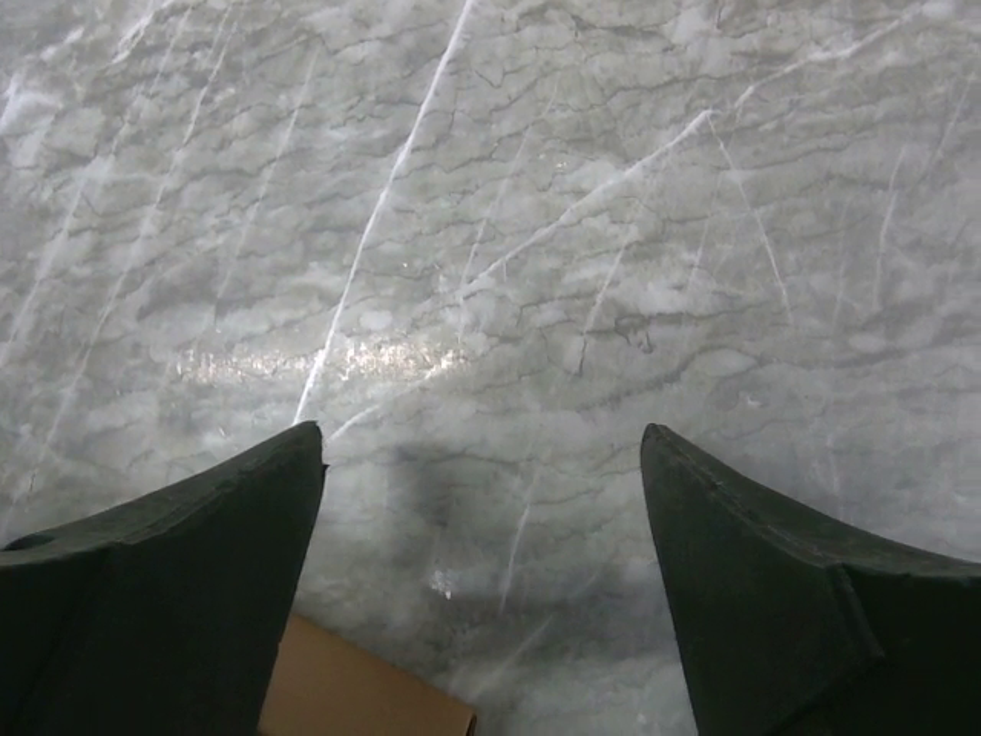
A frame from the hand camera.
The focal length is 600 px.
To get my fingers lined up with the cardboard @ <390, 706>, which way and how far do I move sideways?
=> 0.025m to the left or so.
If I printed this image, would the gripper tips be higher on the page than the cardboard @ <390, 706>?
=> Yes.
